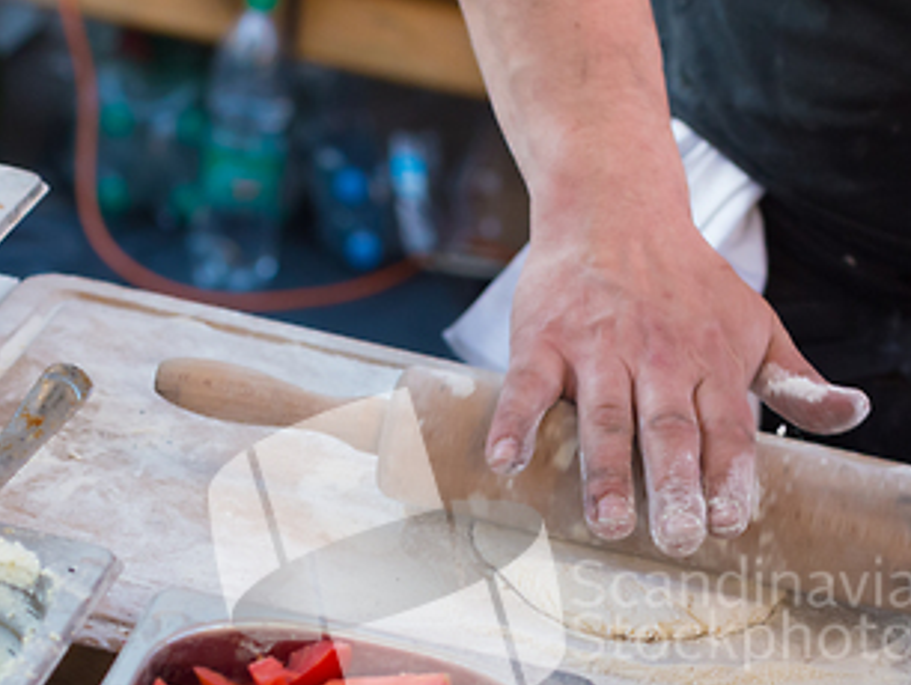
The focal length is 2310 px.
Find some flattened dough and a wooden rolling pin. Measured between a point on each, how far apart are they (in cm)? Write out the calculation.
Flattened dough: at (620, 591), depth ~ 94.7 cm
Wooden rolling pin: at (781, 549), depth ~ 93.6 cm
Gap across the image ~ 6.7 cm
Depth gap = 94.7 - 93.6 = 1.1 cm
Straight-line distance = sqrt(gap across the image**2 + depth gap**2) = sqrt(6.7**2 + 1.1**2) = 6.8 cm
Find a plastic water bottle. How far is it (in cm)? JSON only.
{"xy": [245, 153], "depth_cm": 183.8}
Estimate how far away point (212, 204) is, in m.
1.881
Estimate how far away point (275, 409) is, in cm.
95.9
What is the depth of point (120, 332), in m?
1.045
